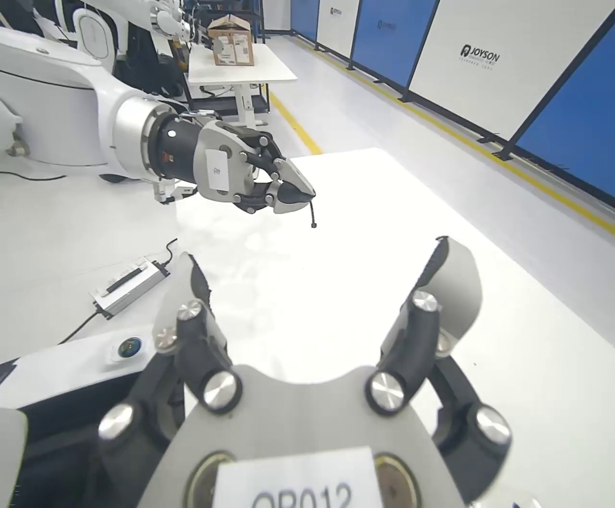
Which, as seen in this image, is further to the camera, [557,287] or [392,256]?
[557,287]

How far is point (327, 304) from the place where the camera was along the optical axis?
0.334 meters

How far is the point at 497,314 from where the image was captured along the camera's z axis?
1.137 ft

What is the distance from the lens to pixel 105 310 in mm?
856

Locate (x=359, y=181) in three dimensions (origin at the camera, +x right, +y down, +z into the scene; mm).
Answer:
(121, -151, 544)

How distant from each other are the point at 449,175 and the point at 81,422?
7.483 feet

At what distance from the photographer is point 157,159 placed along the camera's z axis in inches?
7.74

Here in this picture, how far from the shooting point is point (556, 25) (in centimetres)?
149.9

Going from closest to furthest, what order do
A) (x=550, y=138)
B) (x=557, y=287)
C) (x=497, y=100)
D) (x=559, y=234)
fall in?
(x=557, y=287) < (x=559, y=234) < (x=550, y=138) < (x=497, y=100)

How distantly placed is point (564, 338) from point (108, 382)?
2.899 ft

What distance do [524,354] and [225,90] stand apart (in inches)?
119.07

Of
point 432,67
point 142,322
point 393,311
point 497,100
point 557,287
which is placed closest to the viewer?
point 393,311

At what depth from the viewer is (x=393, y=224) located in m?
0.457

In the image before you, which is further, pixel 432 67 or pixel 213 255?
pixel 432 67

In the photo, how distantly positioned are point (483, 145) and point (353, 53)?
2.467 meters

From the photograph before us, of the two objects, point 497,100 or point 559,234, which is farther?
point 497,100

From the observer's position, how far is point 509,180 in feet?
5.781

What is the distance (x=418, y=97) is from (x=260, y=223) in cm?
303.3

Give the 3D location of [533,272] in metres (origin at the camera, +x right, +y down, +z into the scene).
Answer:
(1.273, 0.175, 1.242)

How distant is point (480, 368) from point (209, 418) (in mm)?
373

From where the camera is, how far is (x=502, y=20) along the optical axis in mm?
1739

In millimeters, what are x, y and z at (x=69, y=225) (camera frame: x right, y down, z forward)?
(-1409, -93, 1226)

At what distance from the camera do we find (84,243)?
1.161 meters
